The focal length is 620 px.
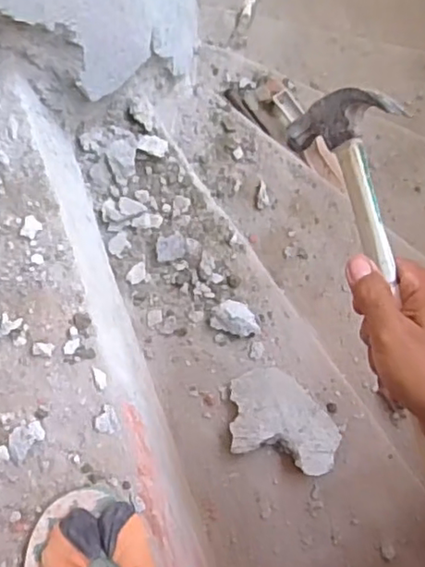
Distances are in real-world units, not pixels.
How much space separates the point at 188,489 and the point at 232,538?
77 mm

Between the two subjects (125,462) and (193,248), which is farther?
(193,248)

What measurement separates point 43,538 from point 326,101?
426 mm

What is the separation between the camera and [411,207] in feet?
3.556

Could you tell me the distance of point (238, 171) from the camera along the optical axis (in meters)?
0.933

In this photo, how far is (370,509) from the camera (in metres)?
0.689

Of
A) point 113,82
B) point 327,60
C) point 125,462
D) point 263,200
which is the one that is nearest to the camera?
point 125,462

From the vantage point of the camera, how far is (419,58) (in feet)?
4.155

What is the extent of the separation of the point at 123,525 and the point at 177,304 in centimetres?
29.7

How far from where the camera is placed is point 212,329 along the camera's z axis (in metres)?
0.737

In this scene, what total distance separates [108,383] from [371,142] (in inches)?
29.73

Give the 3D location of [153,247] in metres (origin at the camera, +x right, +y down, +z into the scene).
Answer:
(-0.070, -0.042, 0.751)

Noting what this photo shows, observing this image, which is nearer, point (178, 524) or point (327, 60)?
point (178, 524)

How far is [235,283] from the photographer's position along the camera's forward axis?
73.9cm

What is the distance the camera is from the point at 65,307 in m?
0.564

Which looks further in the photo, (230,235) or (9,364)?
(230,235)

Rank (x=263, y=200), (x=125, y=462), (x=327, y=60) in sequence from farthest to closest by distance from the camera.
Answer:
(x=327, y=60), (x=263, y=200), (x=125, y=462)

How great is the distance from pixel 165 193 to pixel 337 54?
2.363 ft

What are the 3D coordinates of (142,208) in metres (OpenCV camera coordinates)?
(-0.083, -0.089, 0.752)

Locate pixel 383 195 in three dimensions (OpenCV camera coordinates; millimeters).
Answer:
(303, -155, 1090)

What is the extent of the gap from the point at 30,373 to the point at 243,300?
272 mm

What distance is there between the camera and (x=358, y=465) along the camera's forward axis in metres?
0.698

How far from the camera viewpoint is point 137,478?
0.541 metres
